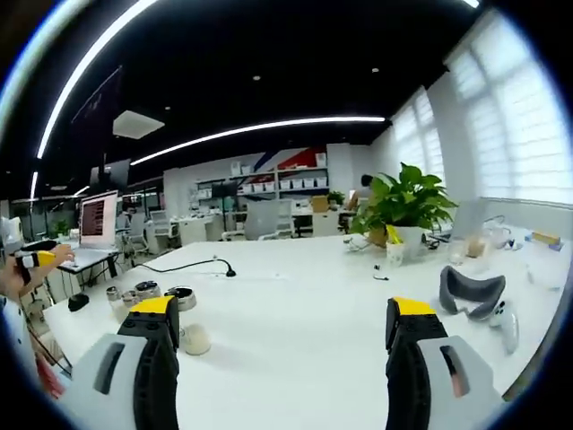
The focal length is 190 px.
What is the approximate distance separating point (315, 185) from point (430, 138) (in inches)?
134.10

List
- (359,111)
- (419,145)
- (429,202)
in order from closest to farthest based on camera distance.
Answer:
(429,202), (419,145), (359,111)

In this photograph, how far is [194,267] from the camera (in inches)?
29.43

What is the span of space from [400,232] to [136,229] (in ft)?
11.35

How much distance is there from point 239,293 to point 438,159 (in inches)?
121.22

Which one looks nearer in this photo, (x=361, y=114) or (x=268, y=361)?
(x=268, y=361)

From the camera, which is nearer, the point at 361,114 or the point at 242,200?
the point at 361,114

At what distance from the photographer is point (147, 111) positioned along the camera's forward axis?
2038 mm

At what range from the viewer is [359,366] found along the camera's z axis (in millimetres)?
204

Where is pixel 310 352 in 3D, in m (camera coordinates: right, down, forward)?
(0.042, 0.232, 0.258)

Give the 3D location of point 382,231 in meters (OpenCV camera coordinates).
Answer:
(0.447, 0.075, 0.803)

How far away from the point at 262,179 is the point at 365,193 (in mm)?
3388

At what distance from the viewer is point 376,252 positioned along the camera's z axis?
75.5 centimetres

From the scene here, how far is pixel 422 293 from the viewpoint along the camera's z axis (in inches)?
14.23

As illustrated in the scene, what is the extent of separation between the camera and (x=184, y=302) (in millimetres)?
240

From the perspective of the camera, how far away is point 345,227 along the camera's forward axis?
301.1cm

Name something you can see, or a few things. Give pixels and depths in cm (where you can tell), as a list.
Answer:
- grey headset [474, 292]
- black mouse [78, 301]
- potted plant [403, 202]: 58.9 cm
- others [143, 291]: 24.7 cm

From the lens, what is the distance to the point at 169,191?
5.00m
